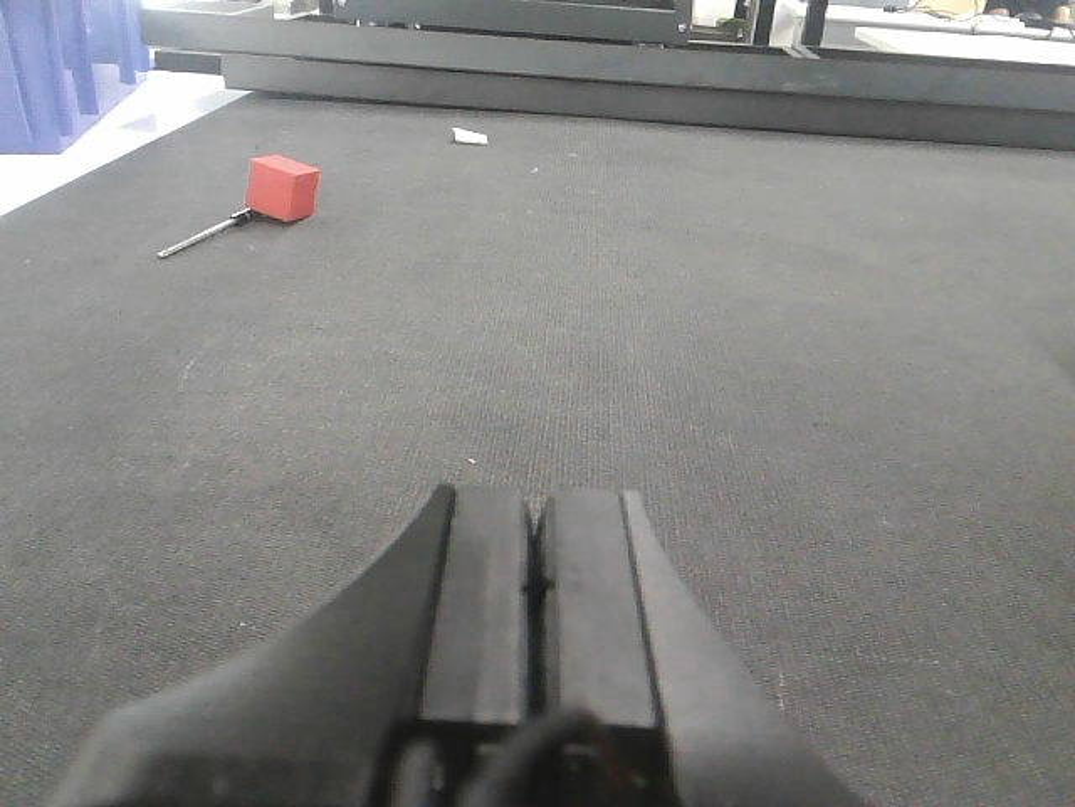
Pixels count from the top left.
Suppose the image is mirrored across its vertical midline. Is the red block located at [281, 192] then left or right of centre? right
If someone blew on the red block located at [281, 192] from the side facing the middle of the photo, which way would it drift in the image, left or right? left
